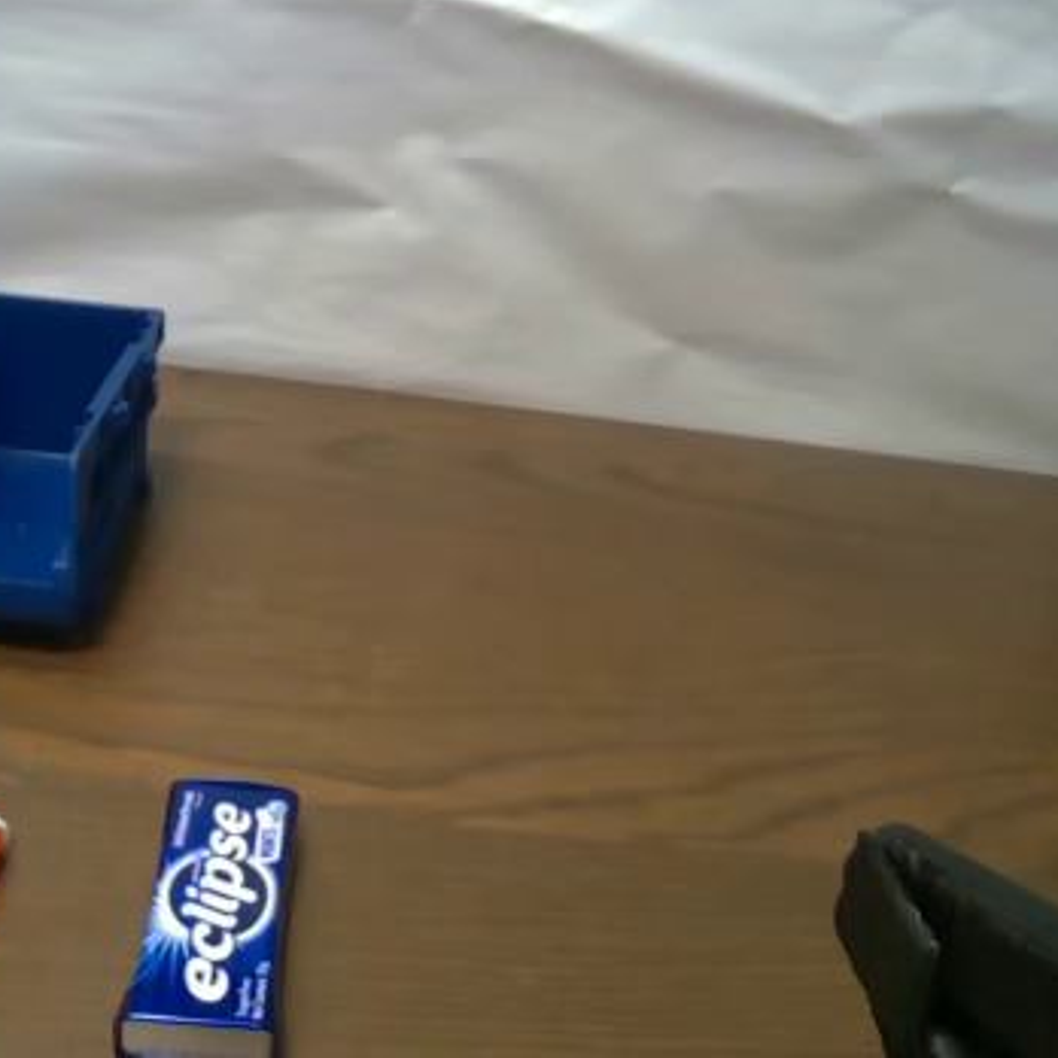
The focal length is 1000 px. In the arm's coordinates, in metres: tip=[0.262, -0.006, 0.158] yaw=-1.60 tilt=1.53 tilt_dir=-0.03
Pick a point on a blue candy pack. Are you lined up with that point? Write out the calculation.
Blue candy pack: at (202, 1001)
Spot straight below the gripper: below the image
Error right in the image ≈ -0.028 m
Error up in the image ≈ 0.072 m
Image right, in the arm's axes = (cos(yaw), sin(yaw)) = (cos(-1.60), sin(-1.60)) = (-0.029, -1.000)
Image up, in the arm's axes = (-sin(yaw), cos(yaw)) = (1.000, -0.029)
Move = error right · image right + error up · image up = -0.028 · (-0.029, -1.000) + 0.072 · (1.000, -0.029) = (0.073, 0.026) m
New position = tip + move = (0.262, -0.006) + (0.073, 0.026) = (0.335, 0.020) m
Length of the move = √(0.073² + 0.026²) = 0.077 m
Lined up (within 0.02 m)? 0.077 ≥ 0.02, so no
